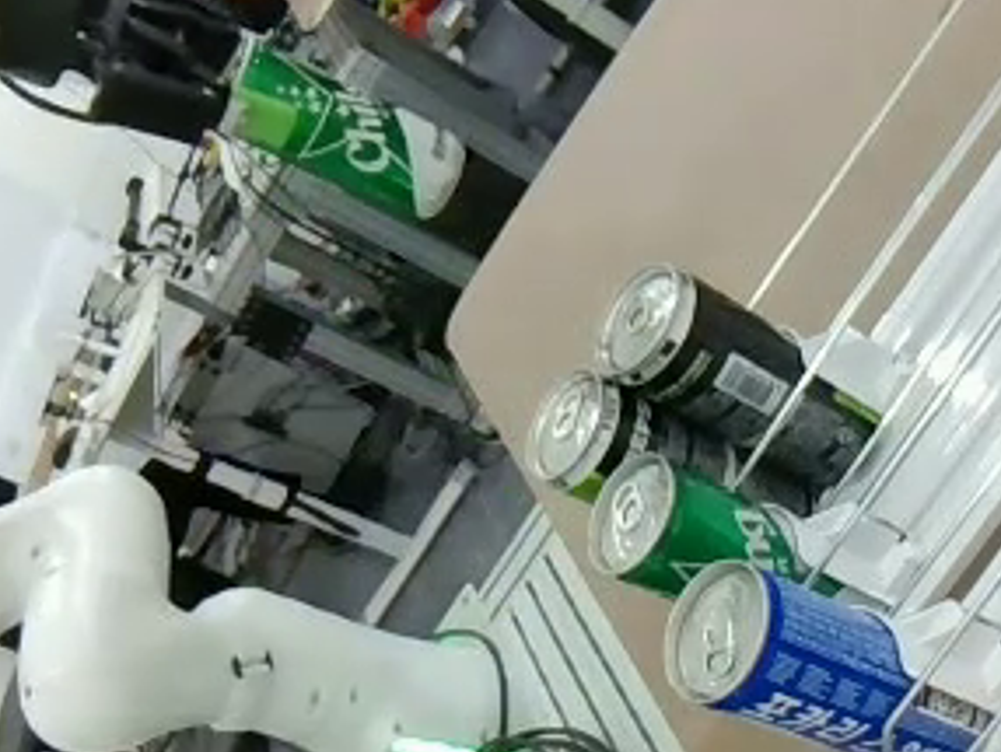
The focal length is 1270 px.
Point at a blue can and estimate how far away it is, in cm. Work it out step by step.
Position in the image: (806, 662)
Edges: (804, 736), (854, 606)
Size in the image = sqrt((854 - 804)**2 + (736 - 606)**2) = 139 px
True size ~ 5.0 cm
Depth = focal length * true size / size in the image = 1270 * 5.0 / 139 = 45.7 cm
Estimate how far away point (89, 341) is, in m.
2.60
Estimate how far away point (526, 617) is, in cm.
107.4
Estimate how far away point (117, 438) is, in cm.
263.0
